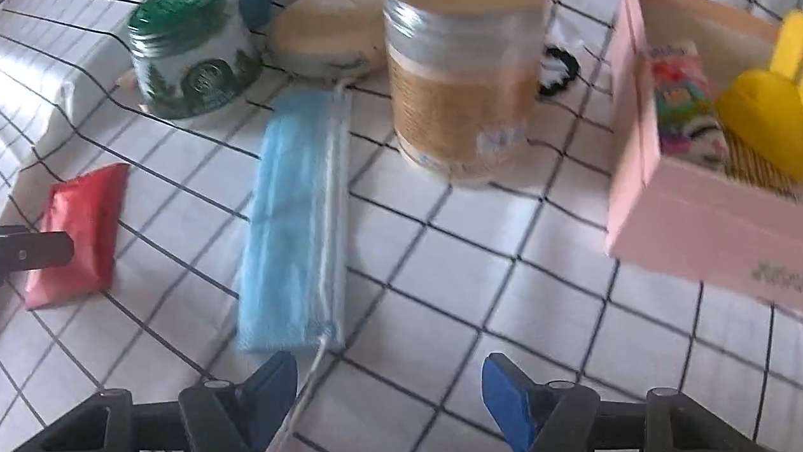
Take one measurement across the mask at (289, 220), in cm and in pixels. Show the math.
Real span ≈ 5.2 cm
Edges: (248, 219), (348, 222)
Apparent span = √((348 - 248)² + (222 - 219)²) = 100 px
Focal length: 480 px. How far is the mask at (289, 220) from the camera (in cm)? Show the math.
Distance from the camera = focal length × real span / apparent span = 480 × 5.2 / 100 = 25.0 cm
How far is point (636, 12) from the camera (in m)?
0.226
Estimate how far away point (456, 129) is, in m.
0.218
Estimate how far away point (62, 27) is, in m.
0.359
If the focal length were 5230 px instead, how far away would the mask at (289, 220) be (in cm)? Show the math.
Distance from the camera = focal length × real span / apparent span = 5230 × 5.2 / 100 = 272.0 cm
